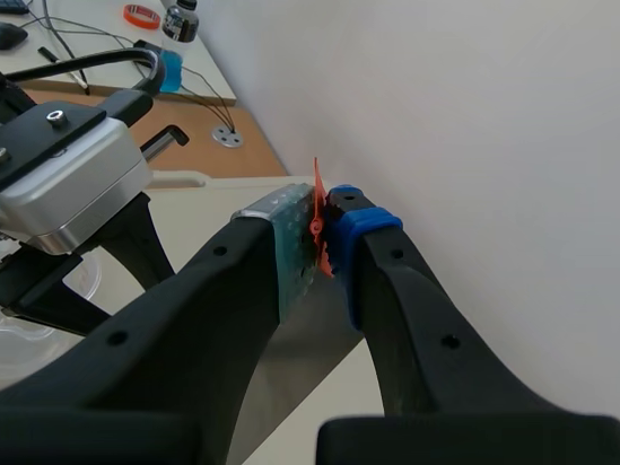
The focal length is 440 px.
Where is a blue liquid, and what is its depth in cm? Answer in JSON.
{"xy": [175, 58], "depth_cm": 100.0}
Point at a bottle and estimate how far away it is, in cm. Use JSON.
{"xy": [181, 22], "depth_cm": 92.4}
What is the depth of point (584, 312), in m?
0.594
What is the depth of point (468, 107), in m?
0.696
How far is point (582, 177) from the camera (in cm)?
58.5
